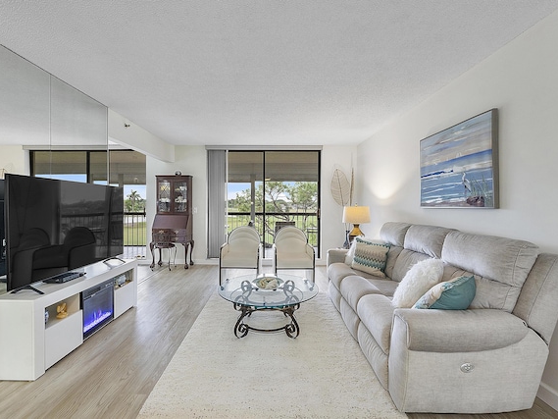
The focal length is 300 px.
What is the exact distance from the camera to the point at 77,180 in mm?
3108

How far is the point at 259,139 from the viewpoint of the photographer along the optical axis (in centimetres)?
551

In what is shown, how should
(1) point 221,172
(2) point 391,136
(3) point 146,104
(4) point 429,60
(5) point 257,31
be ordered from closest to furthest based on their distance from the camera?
(5) point 257,31 → (4) point 429,60 → (3) point 146,104 → (2) point 391,136 → (1) point 221,172

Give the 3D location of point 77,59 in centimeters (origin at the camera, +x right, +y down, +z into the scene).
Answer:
(-171, -128, 247)

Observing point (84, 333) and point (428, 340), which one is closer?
point (428, 340)

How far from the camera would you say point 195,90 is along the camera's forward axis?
3164mm

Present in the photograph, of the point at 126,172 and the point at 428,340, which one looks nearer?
the point at 428,340

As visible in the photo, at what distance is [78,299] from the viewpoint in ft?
8.72

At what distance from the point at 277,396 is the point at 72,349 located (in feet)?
6.14

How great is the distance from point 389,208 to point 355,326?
2.32 meters

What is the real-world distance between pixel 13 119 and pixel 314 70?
268 cm

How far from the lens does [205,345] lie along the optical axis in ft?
8.67

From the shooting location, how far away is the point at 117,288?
337 centimetres

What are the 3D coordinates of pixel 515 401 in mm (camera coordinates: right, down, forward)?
(1423, 1159, 1828)

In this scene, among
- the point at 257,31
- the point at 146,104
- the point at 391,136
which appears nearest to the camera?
the point at 257,31

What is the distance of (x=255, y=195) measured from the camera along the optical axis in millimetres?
6499

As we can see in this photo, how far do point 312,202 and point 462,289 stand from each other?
4.67 meters

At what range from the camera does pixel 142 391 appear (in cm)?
203

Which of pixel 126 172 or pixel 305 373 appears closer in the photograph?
pixel 305 373

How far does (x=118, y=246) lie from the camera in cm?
353

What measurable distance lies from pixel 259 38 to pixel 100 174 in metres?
2.64

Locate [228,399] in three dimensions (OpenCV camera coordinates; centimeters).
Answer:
(-33, 124, 193)

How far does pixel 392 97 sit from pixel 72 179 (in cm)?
365
